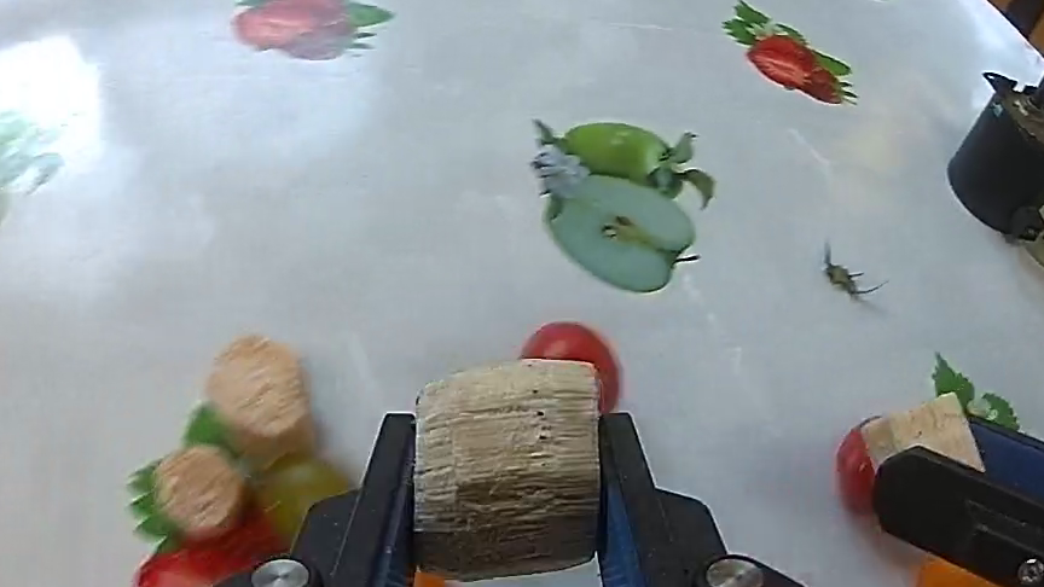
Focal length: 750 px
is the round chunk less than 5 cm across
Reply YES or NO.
YES
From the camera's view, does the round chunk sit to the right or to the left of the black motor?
left
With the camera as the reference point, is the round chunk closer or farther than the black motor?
closer
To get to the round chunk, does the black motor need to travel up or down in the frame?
down
